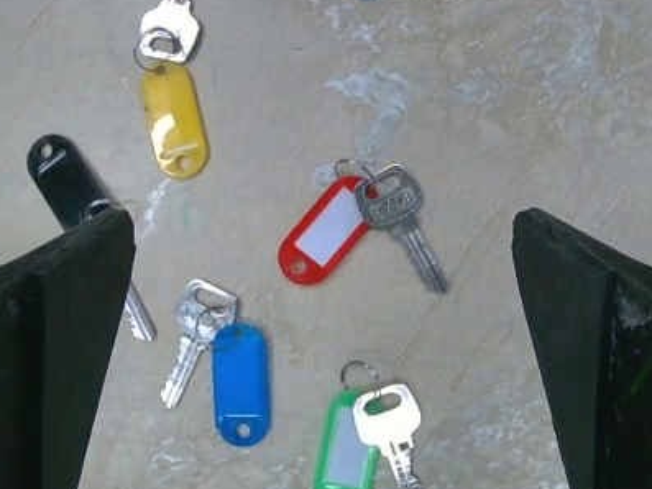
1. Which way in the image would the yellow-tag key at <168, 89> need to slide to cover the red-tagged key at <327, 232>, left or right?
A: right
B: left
A
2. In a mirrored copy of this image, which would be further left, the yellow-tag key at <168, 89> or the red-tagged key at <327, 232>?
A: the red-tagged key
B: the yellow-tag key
A
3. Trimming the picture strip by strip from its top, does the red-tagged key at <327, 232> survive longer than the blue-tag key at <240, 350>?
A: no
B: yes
A
